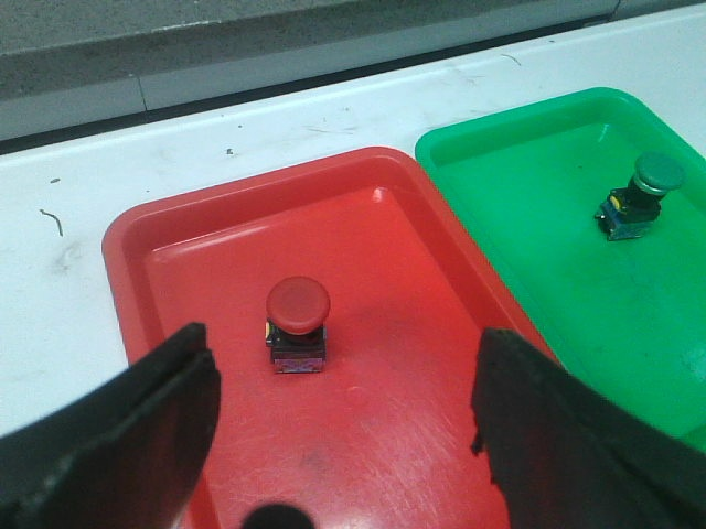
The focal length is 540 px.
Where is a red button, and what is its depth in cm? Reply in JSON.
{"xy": [296, 322], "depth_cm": 31.6}
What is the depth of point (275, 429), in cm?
35.2
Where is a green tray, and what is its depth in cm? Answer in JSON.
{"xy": [574, 266], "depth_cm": 45.6}
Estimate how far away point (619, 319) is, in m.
0.428
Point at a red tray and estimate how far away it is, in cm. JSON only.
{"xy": [408, 442], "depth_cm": 35.4}
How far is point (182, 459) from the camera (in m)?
0.093
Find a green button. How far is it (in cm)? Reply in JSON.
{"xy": [645, 195], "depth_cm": 43.4}
